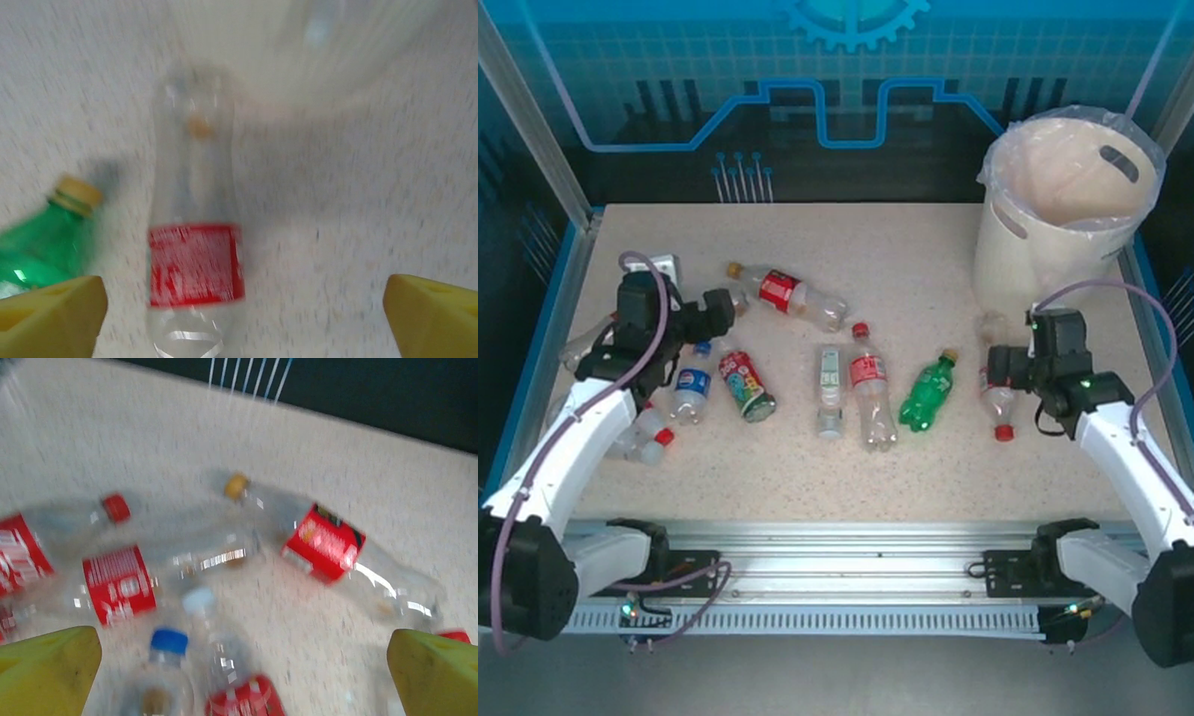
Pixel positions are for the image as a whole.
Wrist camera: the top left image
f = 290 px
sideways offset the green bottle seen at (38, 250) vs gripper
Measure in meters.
Maybe 0.126 m to the left.

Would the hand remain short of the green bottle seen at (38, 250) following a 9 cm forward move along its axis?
No

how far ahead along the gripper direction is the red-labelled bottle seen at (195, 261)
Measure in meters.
It's 0.057 m.

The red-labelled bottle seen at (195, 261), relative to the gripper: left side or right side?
left

